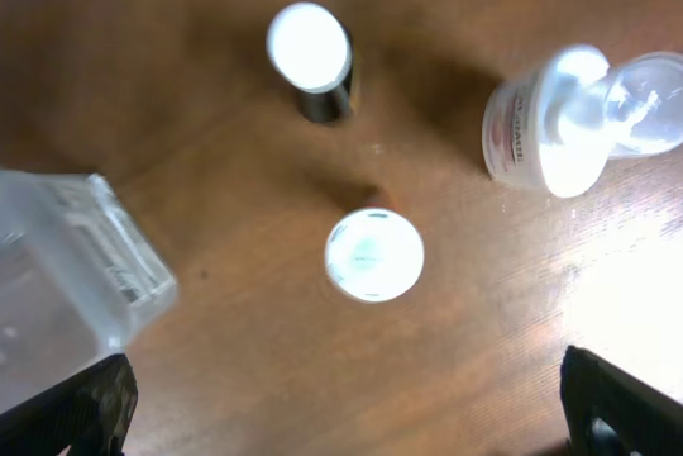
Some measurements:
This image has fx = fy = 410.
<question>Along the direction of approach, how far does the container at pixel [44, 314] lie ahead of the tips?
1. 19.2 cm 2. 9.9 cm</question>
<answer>1</answer>
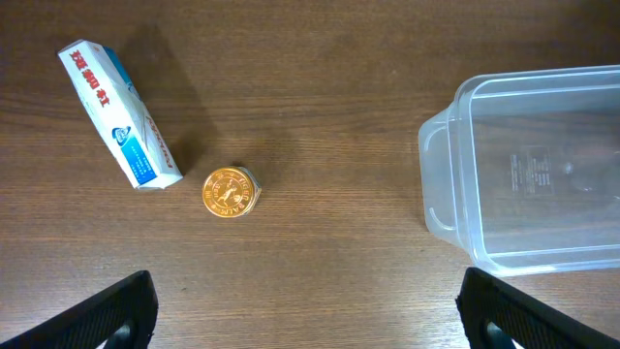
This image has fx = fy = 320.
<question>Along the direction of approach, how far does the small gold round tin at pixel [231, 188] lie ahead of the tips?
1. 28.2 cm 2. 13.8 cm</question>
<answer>2</answer>
